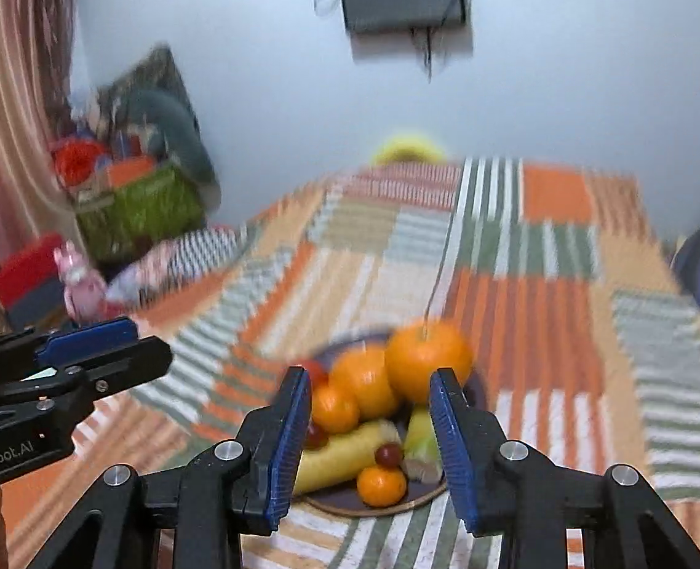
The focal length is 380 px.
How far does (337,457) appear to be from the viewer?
25.0cm

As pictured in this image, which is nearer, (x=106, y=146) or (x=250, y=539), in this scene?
(x=250, y=539)

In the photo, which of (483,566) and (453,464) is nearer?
(453,464)

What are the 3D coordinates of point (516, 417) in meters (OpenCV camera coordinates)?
(0.138, 0.112, 0.282)

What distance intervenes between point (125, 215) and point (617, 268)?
1551 mm

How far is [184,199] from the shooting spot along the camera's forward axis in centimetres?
157.3

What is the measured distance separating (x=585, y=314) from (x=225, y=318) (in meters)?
0.456

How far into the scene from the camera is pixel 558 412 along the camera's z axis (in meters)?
0.274

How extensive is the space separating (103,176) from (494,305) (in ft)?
4.825

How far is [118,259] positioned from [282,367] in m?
1.418

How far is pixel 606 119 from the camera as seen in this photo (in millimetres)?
979

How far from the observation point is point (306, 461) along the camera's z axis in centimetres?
24.6

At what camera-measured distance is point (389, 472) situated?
0.239m

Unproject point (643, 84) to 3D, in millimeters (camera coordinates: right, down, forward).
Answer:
(967, -675, 850)

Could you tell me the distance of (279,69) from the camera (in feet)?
4.157

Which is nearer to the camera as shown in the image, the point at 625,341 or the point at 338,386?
the point at 338,386

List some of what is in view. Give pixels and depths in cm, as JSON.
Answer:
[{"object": "grape", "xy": [389, 455], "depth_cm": 24.2}, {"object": "plate", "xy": [416, 501], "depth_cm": 23.2}]

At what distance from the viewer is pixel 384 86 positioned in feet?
3.924
